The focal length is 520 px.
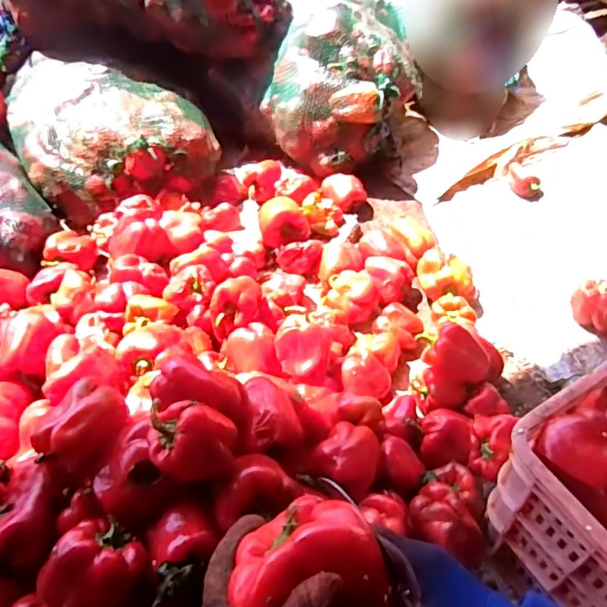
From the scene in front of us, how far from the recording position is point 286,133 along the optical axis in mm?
1320

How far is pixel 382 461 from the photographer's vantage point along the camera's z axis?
0.723 metres

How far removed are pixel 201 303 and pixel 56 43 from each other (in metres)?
0.918

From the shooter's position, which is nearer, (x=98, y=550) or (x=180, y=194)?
(x=98, y=550)

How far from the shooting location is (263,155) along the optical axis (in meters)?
1.496

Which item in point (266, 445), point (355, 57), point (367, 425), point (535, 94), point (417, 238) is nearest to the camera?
point (266, 445)

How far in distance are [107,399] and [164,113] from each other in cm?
83.9

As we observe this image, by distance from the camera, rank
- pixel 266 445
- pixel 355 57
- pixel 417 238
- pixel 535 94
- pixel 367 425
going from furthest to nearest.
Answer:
pixel 535 94 → pixel 355 57 → pixel 417 238 → pixel 367 425 → pixel 266 445

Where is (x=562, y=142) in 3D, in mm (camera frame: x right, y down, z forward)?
(745, -458, 1470)

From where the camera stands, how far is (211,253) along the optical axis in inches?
39.30

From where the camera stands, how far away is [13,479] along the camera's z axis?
629mm

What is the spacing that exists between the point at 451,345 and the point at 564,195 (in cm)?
72.4

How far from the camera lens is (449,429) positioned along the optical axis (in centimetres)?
77.7

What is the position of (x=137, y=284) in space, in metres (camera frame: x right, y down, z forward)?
(-0.288, -0.030, 0.937)

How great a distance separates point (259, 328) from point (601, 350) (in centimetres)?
64.7

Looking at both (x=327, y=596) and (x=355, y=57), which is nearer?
(x=327, y=596)

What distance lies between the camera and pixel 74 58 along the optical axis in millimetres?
1421

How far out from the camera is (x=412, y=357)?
948mm

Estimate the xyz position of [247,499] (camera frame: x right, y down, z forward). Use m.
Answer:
(-0.062, 0.219, 0.576)

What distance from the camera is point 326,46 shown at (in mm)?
1242

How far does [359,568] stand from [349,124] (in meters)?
1.131

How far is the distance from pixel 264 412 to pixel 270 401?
0.077 feet

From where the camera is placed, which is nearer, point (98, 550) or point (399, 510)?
point (98, 550)
